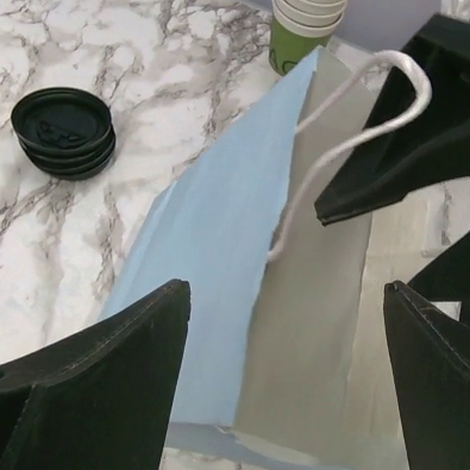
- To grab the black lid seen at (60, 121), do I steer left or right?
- left
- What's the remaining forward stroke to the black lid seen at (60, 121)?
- about 32 cm
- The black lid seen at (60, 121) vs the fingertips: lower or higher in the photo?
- higher
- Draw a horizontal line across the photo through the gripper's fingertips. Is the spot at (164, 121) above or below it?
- above
